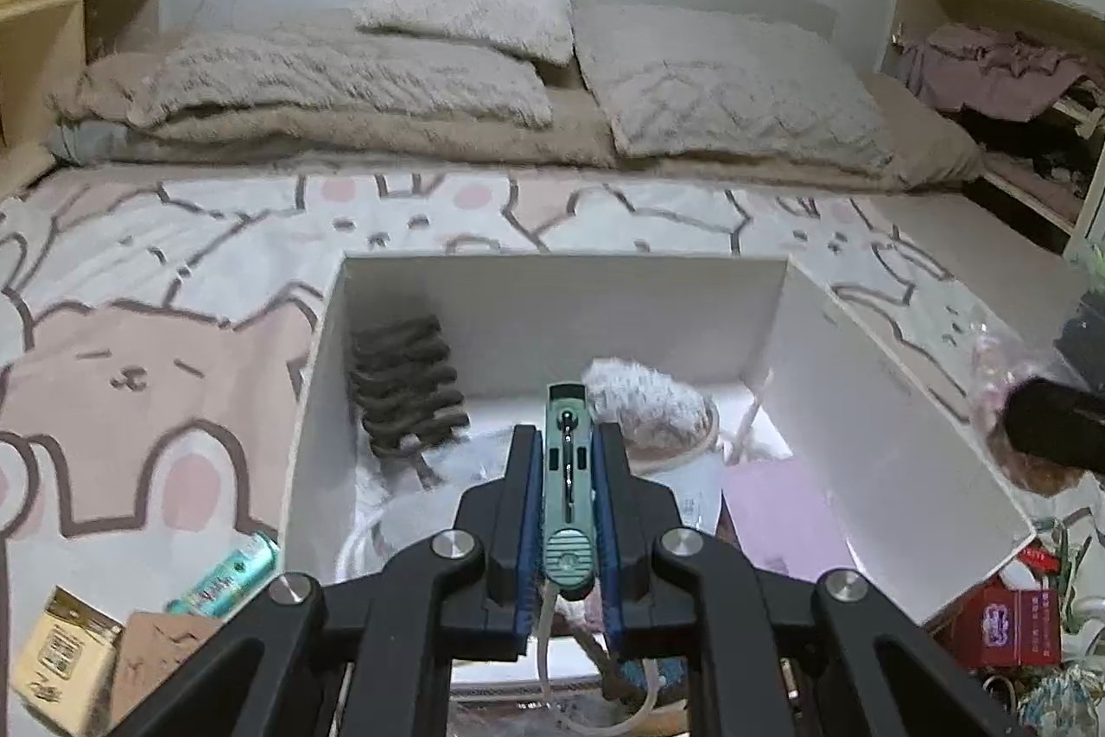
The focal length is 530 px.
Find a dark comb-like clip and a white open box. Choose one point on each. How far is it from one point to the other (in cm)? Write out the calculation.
Dark comb-like clip: at (406, 397), depth ≈ 29.3 cm
White open box: at (871, 405), depth ≈ 28.5 cm
Gap in the image plane ≈ 28.1 cm
Depth gap = 29.3 − 28.5 = 0.8 cm
Straight-line distance = √(gap in the image plane² + depth gap²) = √(28.1² + 0.8²) = 28.1 cm
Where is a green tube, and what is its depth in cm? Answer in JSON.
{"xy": [227, 578], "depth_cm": 21.4}
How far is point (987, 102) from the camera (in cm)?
96.5
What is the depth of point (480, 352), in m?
0.339
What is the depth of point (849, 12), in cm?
121.5
